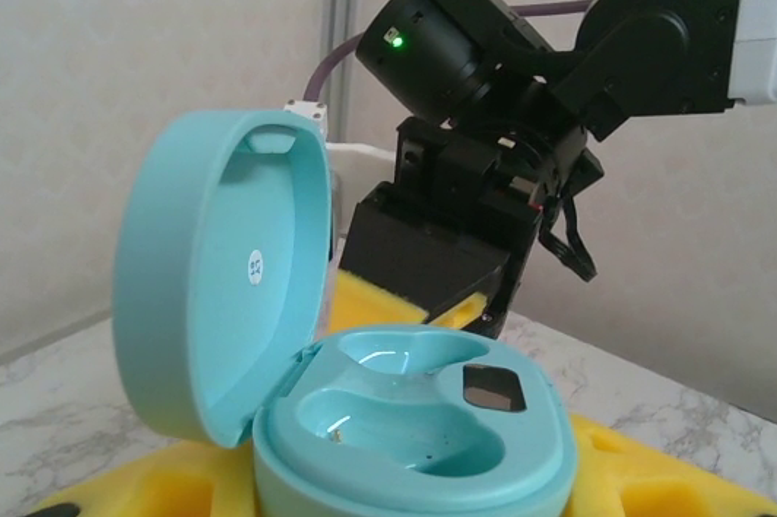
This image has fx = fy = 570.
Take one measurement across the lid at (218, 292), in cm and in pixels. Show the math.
Physical size ≈ 3.5 cm
Endpoints: (207, 440), (233, 111)
Size in the image = √((233 - 207)² + (440 - 111)²) = 330 px
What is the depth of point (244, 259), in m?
0.085
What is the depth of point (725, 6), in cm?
22.4
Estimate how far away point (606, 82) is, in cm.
24.0
